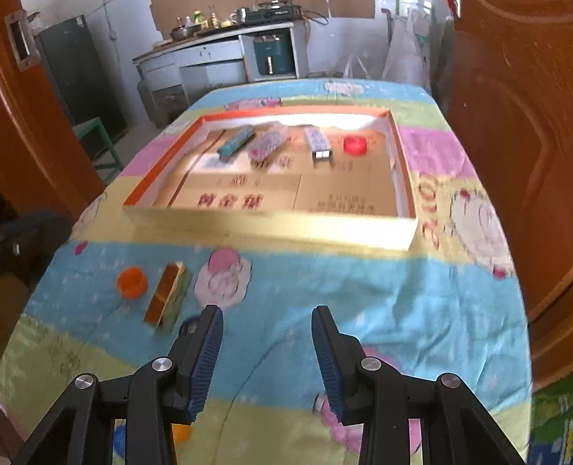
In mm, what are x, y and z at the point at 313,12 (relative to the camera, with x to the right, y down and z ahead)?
(223, -1578, 1460)

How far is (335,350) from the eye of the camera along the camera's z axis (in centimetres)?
8.5

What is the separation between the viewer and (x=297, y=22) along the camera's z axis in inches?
50.09

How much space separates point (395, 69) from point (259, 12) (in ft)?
2.765

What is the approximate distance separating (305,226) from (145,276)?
0.154 metres

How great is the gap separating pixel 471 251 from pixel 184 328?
254mm

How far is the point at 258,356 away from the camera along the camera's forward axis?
0.174 meters

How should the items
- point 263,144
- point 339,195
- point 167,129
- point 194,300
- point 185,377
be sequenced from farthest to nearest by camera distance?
point 167,129 → point 263,144 → point 339,195 → point 194,300 → point 185,377

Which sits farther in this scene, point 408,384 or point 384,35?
point 384,35

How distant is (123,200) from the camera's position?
0.327 m

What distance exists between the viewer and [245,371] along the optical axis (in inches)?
6.58

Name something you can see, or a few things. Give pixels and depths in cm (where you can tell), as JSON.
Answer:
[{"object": "gold box", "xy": [167, 295], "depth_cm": 19.9}, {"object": "teal tube", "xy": [235, 142], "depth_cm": 35.2}, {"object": "red cap", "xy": [356, 144], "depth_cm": 31.7}, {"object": "clear box", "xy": [270, 142]}, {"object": "big flat tray", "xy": [274, 229], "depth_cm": 23.7}, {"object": "white box", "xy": [318, 142], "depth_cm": 32.1}]

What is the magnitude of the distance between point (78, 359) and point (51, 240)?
14.3 centimetres

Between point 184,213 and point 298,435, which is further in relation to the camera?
point 184,213

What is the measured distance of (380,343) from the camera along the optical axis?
16.9 centimetres

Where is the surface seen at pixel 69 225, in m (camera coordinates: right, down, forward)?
(-0.127, -0.006, 0.122)

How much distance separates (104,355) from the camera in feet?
0.591

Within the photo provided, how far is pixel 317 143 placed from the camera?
0.319m
